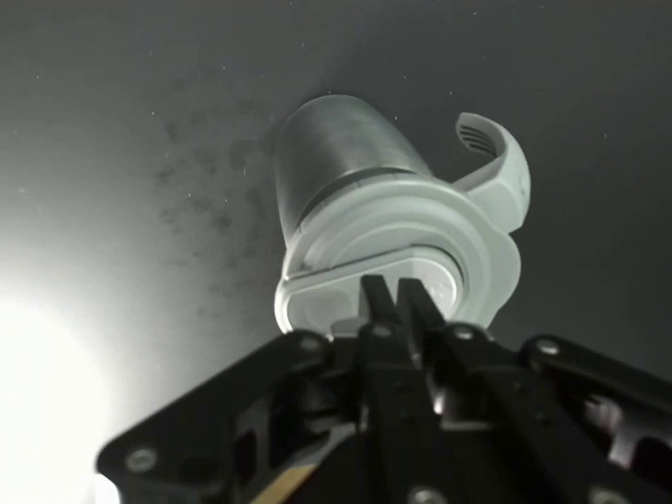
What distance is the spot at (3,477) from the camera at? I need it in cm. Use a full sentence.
From the lens, the spot at (3,477) is about 53.3cm away.
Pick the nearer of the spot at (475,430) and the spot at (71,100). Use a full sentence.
Of the spot at (71,100) and the spot at (475,430), the one nearer the lens is the spot at (475,430).
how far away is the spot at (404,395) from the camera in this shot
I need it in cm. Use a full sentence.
Measured from the camera, the spot at (404,395) is 9.7cm away.
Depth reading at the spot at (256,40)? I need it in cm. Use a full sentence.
The spot at (256,40) is at a depth of 38.4cm.
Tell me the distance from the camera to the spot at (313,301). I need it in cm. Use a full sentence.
Along the camera's viewing axis, the spot at (313,301) is 19.2cm out.
